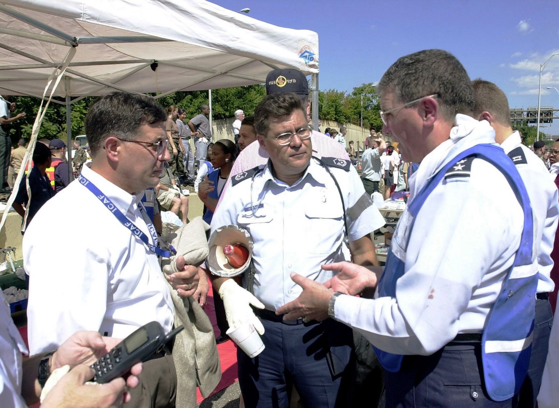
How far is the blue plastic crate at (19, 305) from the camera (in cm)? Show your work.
Edges: (10, 308), (27, 303)
Physical span ≈ 20.8 cm
Span in pixels = √((27 - 10)² + (308 - 303)²) = 18 px
Focal length ≈ 410 px
Distance = focal length · physical span / span in pixels = 410 · 20.8 / 18 = 473.8 cm
